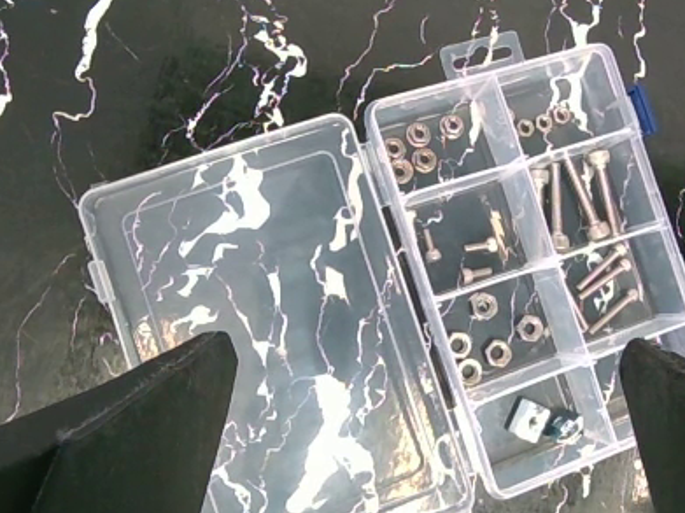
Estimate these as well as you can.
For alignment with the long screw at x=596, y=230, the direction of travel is right.
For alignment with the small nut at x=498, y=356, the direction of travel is right.
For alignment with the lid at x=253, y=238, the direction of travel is left.
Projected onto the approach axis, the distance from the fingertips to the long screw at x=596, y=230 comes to 17.4cm.
